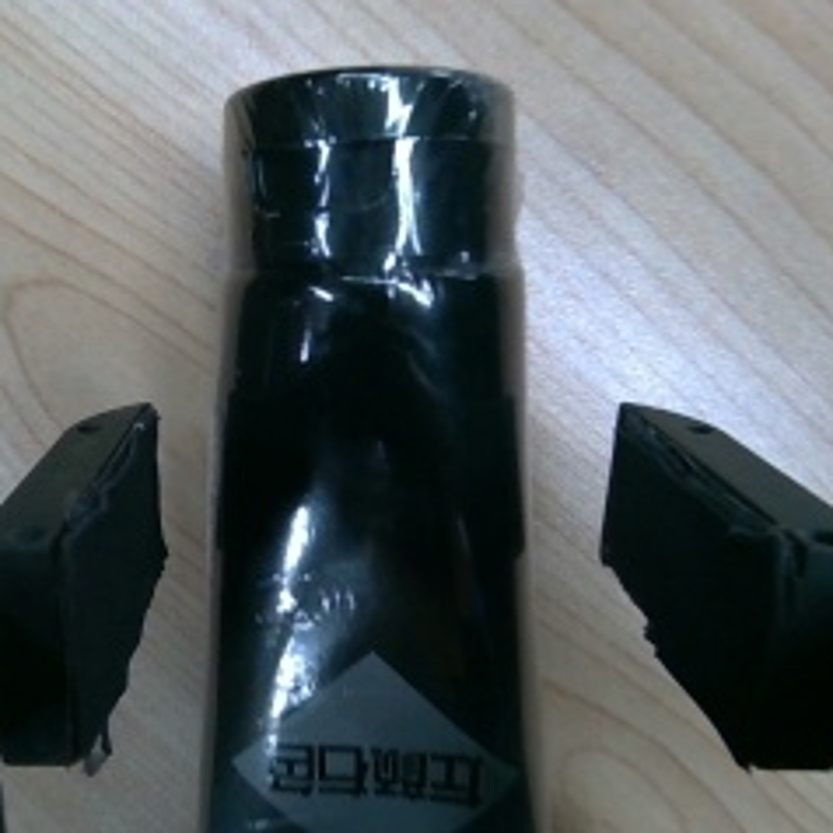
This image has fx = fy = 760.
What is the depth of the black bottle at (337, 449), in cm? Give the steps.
Actual span ~ 3.5 cm
Edges: (222, 449), (519, 449)
Apparent span = 519 - 222 = 297 px
Depth = focal length * actual span / apparent span = 760 * 3.5 / 297 = 9.0 cm
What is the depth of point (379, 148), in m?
0.083
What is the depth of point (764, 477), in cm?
7.6
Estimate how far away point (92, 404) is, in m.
0.125
